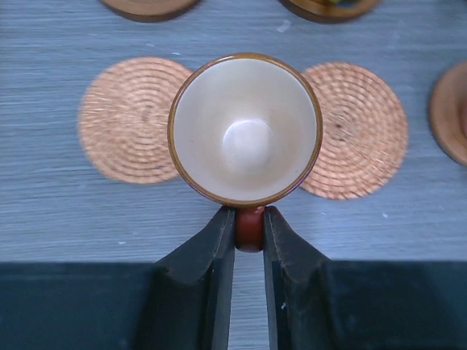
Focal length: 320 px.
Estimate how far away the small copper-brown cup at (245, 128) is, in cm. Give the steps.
Real span ≈ 6.3 cm
Opposite edges: (204, 195), (285, 64)
Span in pixels = √((285 - 204)² + (195 - 64)²) = 154 px
Depth = focal length · real span / span in pixels = 320 · 6.3 / 154 = 13.1 cm
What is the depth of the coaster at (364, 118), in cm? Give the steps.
Real span ≈ 10.2 cm
Opposite edges: (354, 196), (356, 66)
Span in pixels = √((356 - 354)² + (196 - 66)²) = 130 px
Depth = focal length · real span / span in pixels = 320 · 10.2 / 130 = 25.1 cm
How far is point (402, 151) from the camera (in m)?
0.24
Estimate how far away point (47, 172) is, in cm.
23.1
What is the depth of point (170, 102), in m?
0.23
